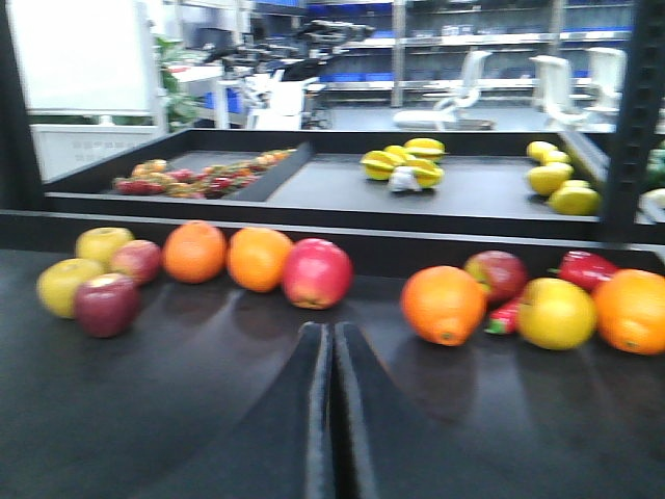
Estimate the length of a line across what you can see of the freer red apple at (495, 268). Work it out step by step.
Physical size ≈ 6.9 cm
Endpoints: (482, 251), (515, 294)
Apparent size = √((515 − 482)² + (294 − 251)²) = 54 px
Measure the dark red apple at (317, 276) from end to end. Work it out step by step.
Physical size ≈ 9.2 cm
Endpoints: (311, 308), (325, 240)
Apparent size = √((325 − 311)² + (308 − 240)²) = 69 px
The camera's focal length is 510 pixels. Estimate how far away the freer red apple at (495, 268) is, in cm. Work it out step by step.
Distance from the camera = focal length × physical size / apparent size = 510 × 6.9 / 54 = 65.2 cm
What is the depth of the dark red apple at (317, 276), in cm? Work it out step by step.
Distance from the camera = focal length × physical size / apparent size = 510 × 9.2 / 69 = 68.0 cm
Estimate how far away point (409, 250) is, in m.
0.768
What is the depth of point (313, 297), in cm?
66.6
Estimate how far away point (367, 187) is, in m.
1.230
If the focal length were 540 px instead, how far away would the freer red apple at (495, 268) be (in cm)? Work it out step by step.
Distance from the camera = focal length × physical size / apparent size = 540 × 6.9 / 54 = 69.0 cm
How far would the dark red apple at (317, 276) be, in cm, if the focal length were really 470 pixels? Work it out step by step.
Distance from the camera = focal length × physical size / apparent size = 470 × 9.2 / 69 = 62.7 cm
